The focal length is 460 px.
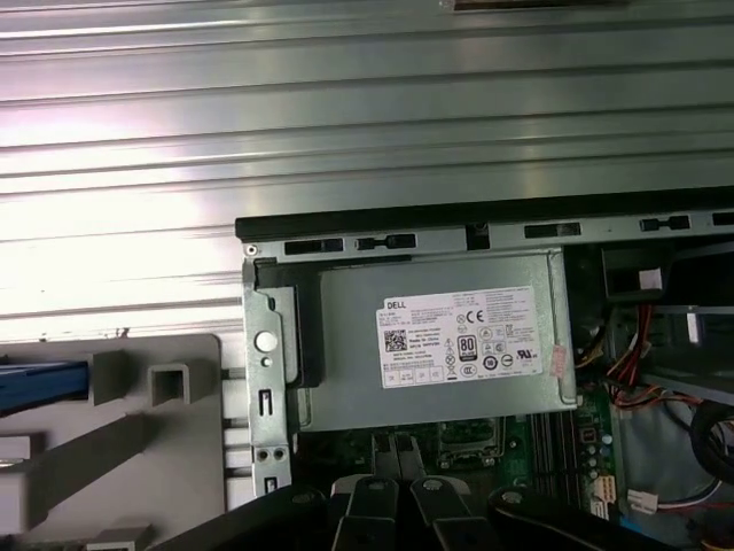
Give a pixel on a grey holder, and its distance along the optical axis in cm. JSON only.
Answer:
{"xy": [172, 458], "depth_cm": 36.1}

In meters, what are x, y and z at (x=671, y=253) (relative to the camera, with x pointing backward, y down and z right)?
(-0.224, -0.014, 0.152)

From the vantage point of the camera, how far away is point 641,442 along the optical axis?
37.0cm

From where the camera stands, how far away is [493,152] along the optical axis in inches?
15.26

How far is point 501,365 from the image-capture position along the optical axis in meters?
0.218

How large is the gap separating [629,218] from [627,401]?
19.3cm

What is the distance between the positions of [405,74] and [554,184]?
0.523 feet

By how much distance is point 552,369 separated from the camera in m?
0.218

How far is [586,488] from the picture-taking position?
1.150 ft

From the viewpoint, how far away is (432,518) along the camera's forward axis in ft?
0.323

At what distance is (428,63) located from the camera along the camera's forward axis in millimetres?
391

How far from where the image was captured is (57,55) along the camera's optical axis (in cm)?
38.5

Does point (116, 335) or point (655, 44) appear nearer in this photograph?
point (116, 335)

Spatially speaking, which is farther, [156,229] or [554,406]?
[156,229]

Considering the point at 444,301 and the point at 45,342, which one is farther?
the point at 45,342

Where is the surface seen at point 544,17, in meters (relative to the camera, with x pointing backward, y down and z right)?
(-0.396, -0.232, 0.156)

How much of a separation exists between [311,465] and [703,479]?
321 millimetres

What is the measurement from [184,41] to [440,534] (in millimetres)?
430

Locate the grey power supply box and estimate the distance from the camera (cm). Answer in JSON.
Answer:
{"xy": [447, 343], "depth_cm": 21.8}
